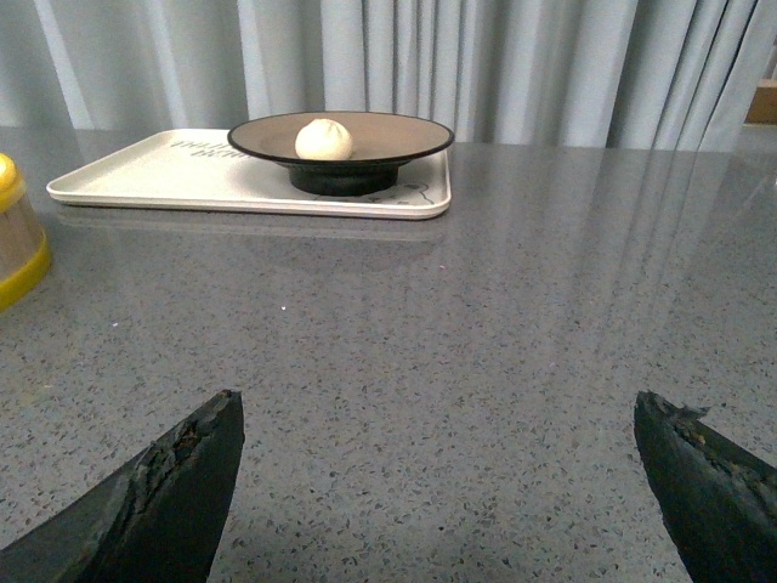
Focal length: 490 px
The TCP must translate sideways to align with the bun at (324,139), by 0.071 m to the left.
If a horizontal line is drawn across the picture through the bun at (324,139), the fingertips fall below it.
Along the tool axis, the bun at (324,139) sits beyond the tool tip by 0.397 m.
